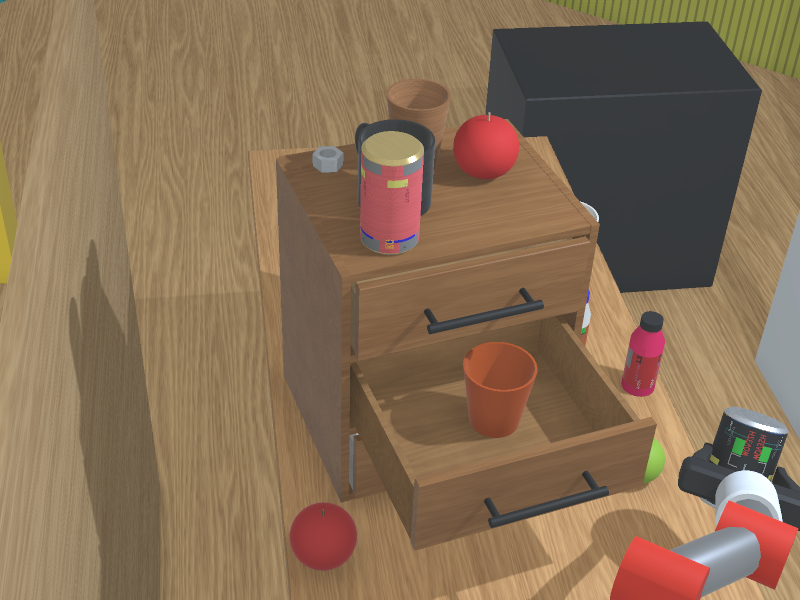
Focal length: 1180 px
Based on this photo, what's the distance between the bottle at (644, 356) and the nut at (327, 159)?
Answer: Roughly 53 cm.
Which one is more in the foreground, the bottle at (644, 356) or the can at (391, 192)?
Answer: The can.
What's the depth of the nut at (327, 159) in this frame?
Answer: Roughly 141 cm.
